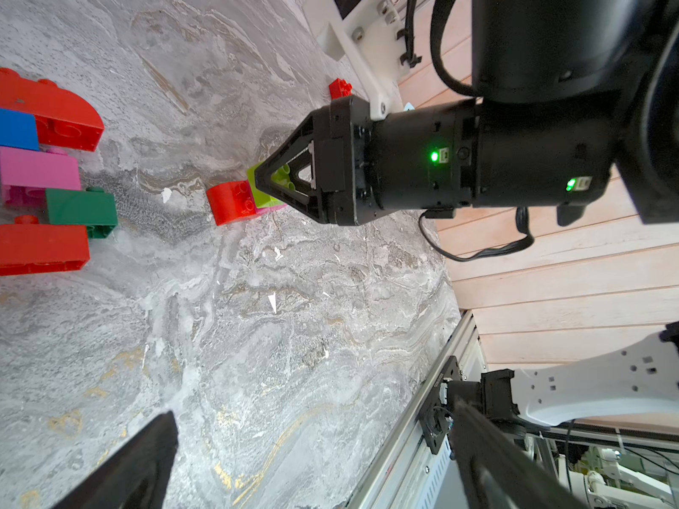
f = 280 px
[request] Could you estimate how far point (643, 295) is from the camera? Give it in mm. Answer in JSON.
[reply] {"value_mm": 609}
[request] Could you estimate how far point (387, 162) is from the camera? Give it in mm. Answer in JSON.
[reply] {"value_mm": 168}
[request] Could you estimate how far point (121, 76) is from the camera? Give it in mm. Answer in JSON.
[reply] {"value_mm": 211}
